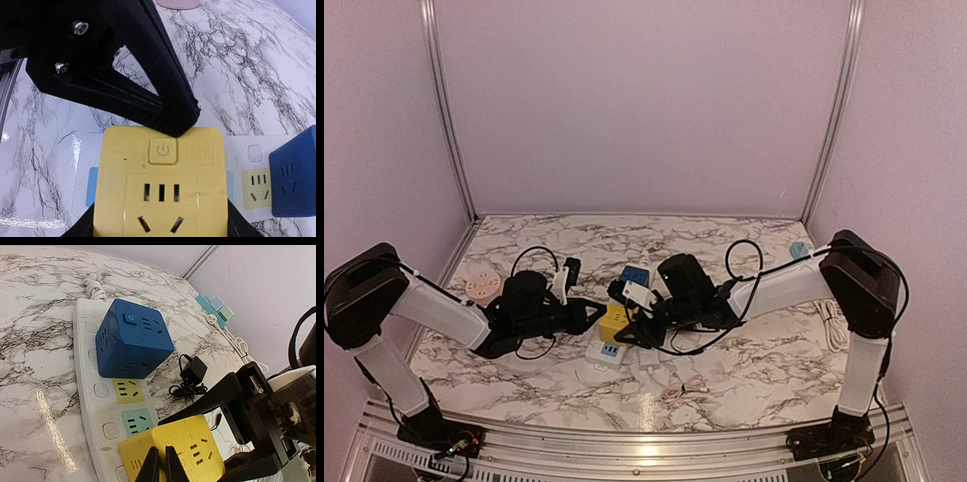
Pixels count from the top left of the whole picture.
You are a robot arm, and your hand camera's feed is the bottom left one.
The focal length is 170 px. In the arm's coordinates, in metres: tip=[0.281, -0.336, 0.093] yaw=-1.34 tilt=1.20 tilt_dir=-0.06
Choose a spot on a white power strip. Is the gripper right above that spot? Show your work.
White power strip: at (87, 378)
Spot straight below the gripper: (135, 458)
Error right in the picture ≈ -0.049 m
Error up in the picture ≈ 0.073 m
Picture right, in the arm's axes = (cos(yaw), sin(yaw)) = (cos(-1.34), sin(-1.34)) = (0.229, -0.973)
Picture up, in the arm's axes = (-sin(yaw), cos(yaw)) = (0.973, 0.229)
Move = error right * picture right + error up * picture up = -0.049 * (0.229, -0.973) + 0.073 * (0.973, 0.229) = (0.060, 0.064) m
Goal = tip + move = (0.281, -0.336) + (0.060, 0.064) = (0.341, -0.272) m
Distance to move = sqrt(0.060^2 + 0.064^2) = 0.088 m
Lined up (within 0.02 m)? 0.088 >= 0.02, so no
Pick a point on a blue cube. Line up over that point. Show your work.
Blue cube: at (130, 338)
Spot straight below the gripper: (135, 458)
Error right in the picture ≈ -0.030 m
Error up in the picture ≈ 0.088 m
Picture right, in the arm's axes = (cos(yaw), sin(yaw)) = (cos(-1.34), sin(-1.34)) = (0.229, -0.973)
Picture up, in the arm's axes = (-sin(yaw), cos(yaw)) = (0.973, 0.229)
Move = error right * picture right + error up * picture up = -0.030 * (0.229, -0.973) + 0.088 * (0.973, 0.229) = (0.079, 0.049) m
Goal = tip + move = (0.281, -0.336) + (0.079, 0.049) = (0.360, -0.287) m
Distance to move = sqrt(0.079^2 + 0.049^2) = 0.093 m
Already lined up (within 0.02 m)? 0.093 >= 0.02, so no
